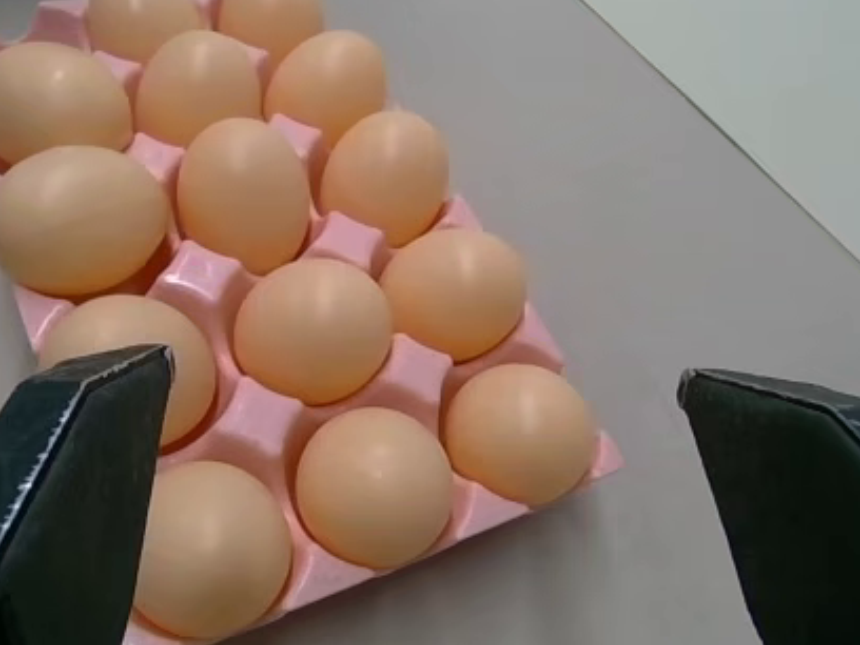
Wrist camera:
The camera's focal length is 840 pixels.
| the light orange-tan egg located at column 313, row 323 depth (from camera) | 22 centimetres |
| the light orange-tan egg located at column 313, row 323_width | 4 centimetres |
